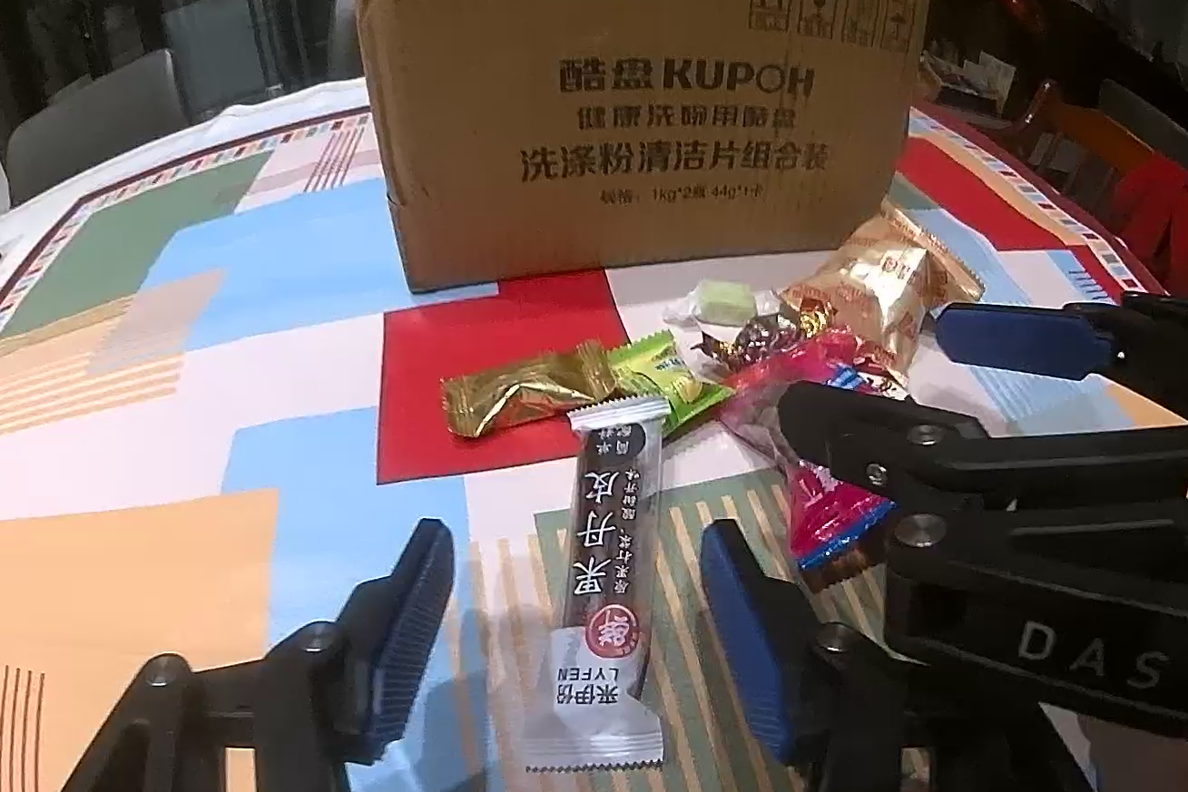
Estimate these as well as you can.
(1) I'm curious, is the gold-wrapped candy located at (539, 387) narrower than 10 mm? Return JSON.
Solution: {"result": false}
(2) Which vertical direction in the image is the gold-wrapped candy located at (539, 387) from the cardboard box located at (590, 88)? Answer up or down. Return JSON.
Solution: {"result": "down"}
